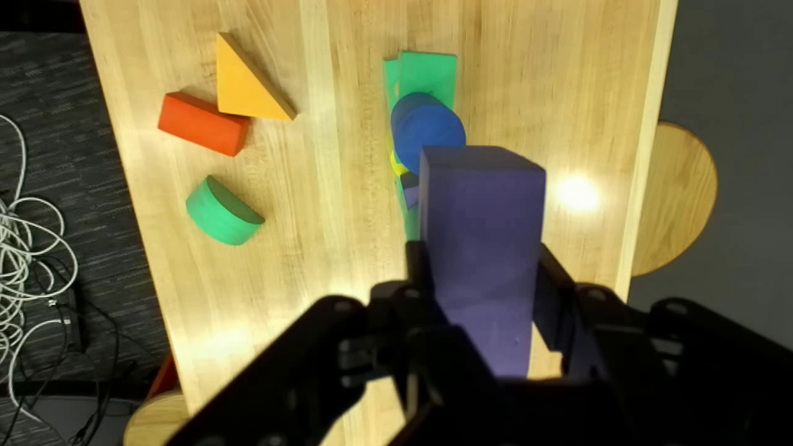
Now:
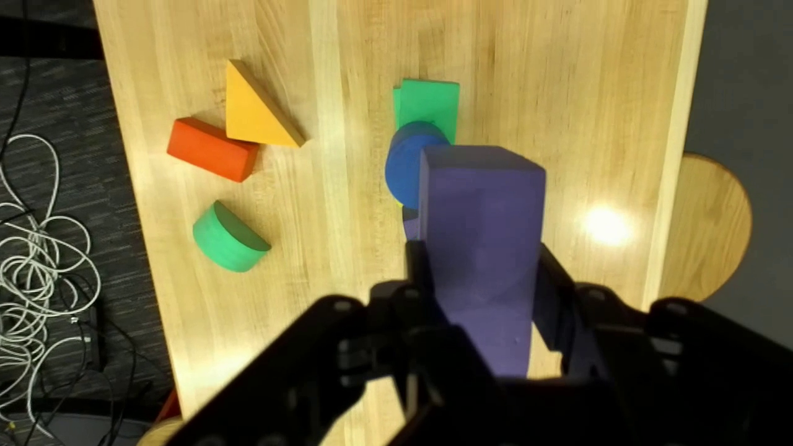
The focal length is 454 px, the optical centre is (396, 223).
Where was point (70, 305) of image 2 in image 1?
[47, 288]
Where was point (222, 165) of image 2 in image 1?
[214, 140]
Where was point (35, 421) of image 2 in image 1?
[18, 405]
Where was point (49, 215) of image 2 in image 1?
[18, 197]
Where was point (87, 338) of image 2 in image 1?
[66, 320]
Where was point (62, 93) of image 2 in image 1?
[23, 68]
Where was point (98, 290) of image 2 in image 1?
[75, 272]
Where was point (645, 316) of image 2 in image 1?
on the gripper
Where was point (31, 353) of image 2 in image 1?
[8, 338]
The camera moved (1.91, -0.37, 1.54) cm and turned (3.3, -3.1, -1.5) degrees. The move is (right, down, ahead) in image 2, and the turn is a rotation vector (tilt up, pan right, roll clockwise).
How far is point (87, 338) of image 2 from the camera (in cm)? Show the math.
In image 1: (66, 320)
Lens distortion: small
Without the rotation = (66, 320) rotated by (-3.3, 3.1, 1.5) degrees = (95, 335)
Parallax in x = 95 - 87 = 8 px, too small to triangulate
Depth by eye ≈ 144.3 cm
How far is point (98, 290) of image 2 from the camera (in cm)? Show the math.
In image 1: (75, 272)
Lens distortion: small
Without the rotation = (75, 272) rotated by (-3.3, 3.1, 1.5) degrees = (107, 289)
Parallax in x = 107 - 98 = 9 px, too small to triangulate
Depth by eye ≈ 140.3 cm
